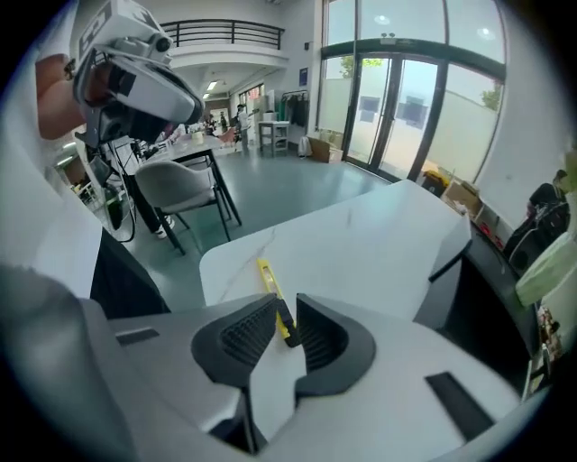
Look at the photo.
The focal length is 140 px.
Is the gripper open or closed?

Slightly open, with a narrow gap

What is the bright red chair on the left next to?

The chair is grey, not red; it's by a table

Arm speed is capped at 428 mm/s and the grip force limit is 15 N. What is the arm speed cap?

The arm speed is capped at 428 mm/s.

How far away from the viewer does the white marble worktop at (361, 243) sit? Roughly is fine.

19cm

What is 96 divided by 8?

12

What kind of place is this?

It is a bright, open indoor space with tall glass doors and an upper-level railing.

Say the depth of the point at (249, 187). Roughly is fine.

194cm

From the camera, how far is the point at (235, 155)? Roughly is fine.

317cm

